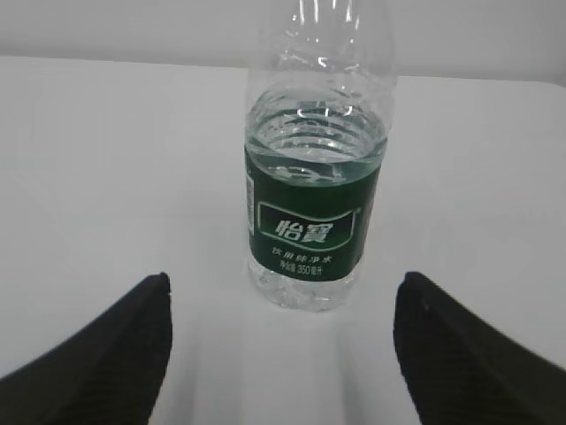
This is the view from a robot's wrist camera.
Tell the distance of the fingers tips to the bottle at (x=317, y=196).
Answer:
2.2 inches
